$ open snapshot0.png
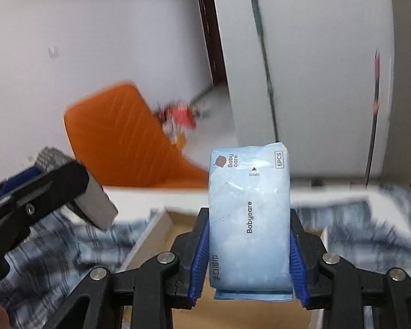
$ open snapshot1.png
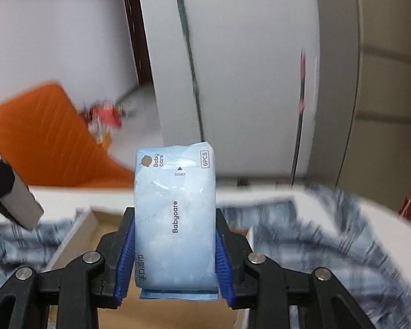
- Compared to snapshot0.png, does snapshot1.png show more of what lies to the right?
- Yes
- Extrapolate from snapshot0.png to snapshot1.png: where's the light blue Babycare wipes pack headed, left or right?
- Left
